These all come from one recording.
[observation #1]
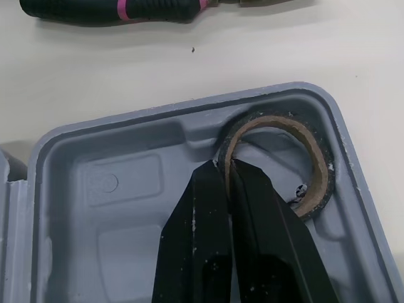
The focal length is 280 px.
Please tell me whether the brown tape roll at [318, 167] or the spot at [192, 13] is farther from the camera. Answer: the spot at [192, 13]
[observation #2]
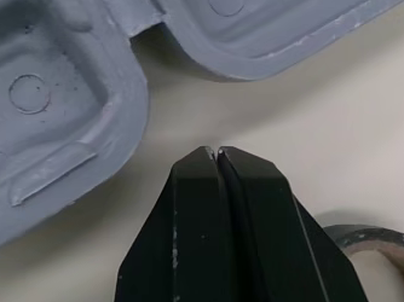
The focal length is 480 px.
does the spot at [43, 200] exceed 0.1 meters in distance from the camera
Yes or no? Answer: no
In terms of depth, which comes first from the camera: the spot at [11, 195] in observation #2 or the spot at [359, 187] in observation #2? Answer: the spot at [11, 195] in observation #2
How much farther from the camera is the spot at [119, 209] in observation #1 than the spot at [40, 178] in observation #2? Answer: 0.02 meters
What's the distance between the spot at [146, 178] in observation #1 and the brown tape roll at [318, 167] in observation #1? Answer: 0.06 meters
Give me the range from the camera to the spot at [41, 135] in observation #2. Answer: 0.09 meters
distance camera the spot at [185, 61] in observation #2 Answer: 0.10 meters
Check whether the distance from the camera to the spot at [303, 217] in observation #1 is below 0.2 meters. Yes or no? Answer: yes
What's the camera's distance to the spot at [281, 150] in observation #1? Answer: 0.11 meters
